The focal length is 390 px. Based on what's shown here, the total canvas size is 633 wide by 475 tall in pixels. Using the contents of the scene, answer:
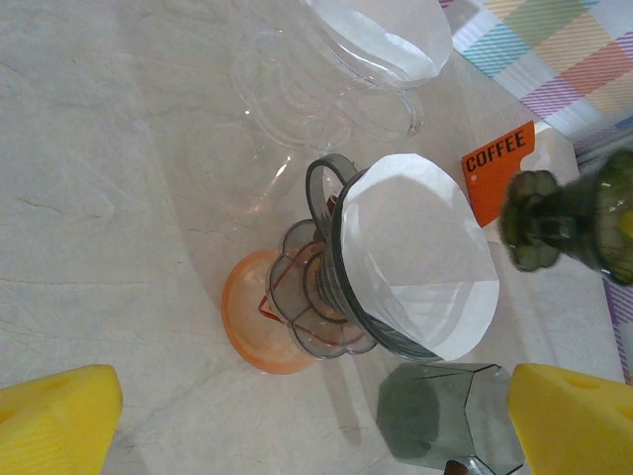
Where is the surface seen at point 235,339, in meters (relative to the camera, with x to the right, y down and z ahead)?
(-0.058, 0.078, 0.300)

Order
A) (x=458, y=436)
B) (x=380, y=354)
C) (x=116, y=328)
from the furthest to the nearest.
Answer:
1. (x=380, y=354)
2. (x=458, y=436)
3. (x=116, y=328)

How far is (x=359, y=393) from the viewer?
35.5cm

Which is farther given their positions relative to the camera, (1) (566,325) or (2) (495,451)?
(1) (566,325)

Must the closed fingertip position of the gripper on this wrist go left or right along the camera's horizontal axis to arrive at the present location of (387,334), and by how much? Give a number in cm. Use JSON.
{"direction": "right", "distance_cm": 3.4}

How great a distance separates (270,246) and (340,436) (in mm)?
175

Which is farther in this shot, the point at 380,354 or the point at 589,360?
the point at 589,360

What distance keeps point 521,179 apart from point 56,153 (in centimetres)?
36.9

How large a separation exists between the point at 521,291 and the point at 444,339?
43.8 centimetres

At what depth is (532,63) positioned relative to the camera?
691 mm

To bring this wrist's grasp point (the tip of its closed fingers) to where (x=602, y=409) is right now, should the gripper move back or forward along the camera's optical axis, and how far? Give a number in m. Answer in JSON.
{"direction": "back", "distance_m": 0.026}

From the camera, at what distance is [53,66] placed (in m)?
0.292

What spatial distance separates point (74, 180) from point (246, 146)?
0.490 feet

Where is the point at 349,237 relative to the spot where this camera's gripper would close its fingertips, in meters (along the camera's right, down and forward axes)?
(0.016, -0.036, 0.078)

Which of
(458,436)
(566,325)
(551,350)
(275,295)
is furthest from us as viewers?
(566,325)

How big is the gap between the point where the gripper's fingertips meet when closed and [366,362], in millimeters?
294

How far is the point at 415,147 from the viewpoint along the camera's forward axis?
52.0cm

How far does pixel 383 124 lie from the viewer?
495mm

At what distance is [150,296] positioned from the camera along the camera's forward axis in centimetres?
28.1

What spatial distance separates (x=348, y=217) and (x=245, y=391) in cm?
19.3

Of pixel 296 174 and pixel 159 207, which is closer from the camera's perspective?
pixel 159 207

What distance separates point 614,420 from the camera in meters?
0.064

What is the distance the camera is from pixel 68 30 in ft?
1.006

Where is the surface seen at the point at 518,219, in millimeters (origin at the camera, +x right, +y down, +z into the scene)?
(178, -17, 330)

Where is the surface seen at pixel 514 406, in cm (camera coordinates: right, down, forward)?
(4.9, 4.0, 9.1)

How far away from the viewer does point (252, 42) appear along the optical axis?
0.413 metres

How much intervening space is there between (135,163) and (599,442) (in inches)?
12.50
